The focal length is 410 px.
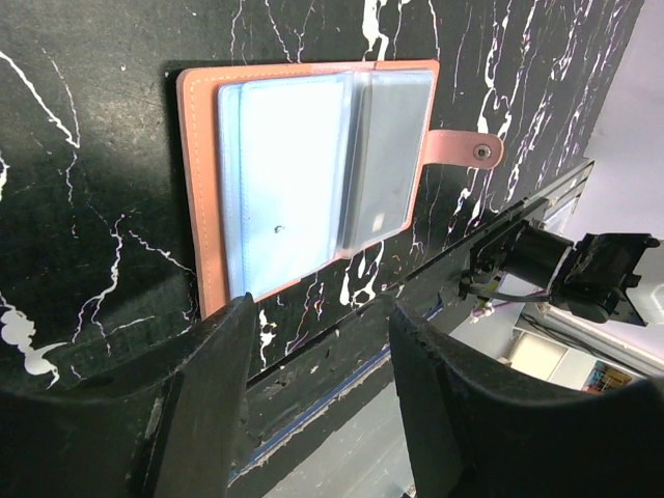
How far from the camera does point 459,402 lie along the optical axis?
7.0cm

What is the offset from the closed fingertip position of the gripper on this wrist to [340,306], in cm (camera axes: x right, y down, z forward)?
(1.2, 1.7, 11.7)

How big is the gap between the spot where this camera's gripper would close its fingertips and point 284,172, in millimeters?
57

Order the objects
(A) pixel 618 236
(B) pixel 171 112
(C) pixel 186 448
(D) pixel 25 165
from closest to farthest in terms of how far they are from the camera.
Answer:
(C) pixel 186 448 → (D) pixel 25 165 → (B) pixel 171 112 → (A) pixel 618 236

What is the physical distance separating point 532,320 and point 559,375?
0.117 m

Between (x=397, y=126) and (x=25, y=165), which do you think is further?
(x=397, y=126)

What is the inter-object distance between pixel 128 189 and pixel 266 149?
51 mm

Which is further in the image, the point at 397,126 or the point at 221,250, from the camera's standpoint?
the point at 397,126

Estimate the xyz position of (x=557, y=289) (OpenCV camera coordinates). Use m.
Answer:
(0.241, 0.039, 0.416)

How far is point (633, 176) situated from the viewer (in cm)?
61.3

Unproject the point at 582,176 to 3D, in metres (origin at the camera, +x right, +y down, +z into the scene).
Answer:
(0.406, -0.118, 0.633)

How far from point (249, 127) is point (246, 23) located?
35 millimetres

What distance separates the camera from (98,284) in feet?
0.457

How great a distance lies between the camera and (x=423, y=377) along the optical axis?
0.094 m

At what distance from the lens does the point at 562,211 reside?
25.01 inches

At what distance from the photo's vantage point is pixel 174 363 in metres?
0.085

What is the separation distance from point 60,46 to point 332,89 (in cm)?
9.8

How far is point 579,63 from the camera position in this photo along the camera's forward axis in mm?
414

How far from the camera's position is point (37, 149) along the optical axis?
11.1 cm

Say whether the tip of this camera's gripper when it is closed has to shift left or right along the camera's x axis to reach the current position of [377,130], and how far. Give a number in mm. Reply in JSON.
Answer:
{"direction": "right", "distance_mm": 28}

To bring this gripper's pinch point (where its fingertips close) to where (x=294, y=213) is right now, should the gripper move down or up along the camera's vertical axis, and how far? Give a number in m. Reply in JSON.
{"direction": "up", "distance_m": 0.036}

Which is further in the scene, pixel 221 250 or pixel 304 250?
pixel 304 250

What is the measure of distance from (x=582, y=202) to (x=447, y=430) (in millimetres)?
737

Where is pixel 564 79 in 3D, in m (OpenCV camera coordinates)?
(0.240, -0.172, 0.402)

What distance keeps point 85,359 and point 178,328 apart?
0.037 m

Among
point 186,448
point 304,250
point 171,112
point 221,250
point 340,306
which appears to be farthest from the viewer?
point 340,306

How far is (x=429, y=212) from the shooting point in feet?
0.993
